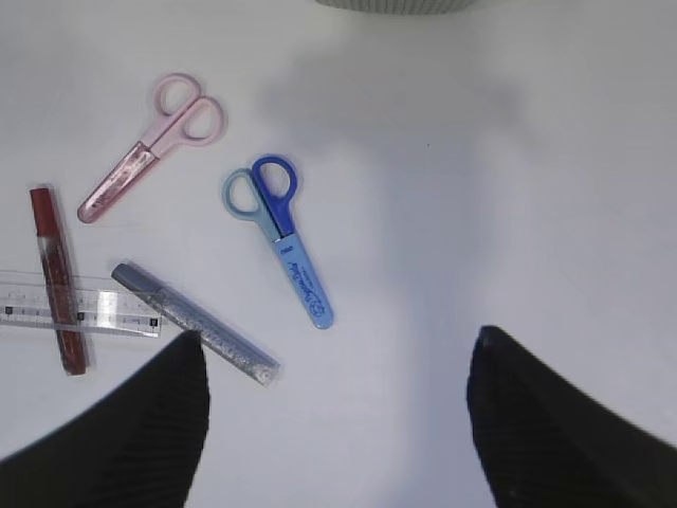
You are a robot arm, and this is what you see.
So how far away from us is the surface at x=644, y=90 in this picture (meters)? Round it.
0.34
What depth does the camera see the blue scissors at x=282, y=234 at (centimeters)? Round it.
35
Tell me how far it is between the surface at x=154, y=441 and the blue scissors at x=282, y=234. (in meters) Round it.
0.26
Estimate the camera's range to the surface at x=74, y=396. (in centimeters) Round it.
37
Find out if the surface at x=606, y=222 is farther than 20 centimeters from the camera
yes
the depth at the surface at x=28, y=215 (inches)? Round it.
14
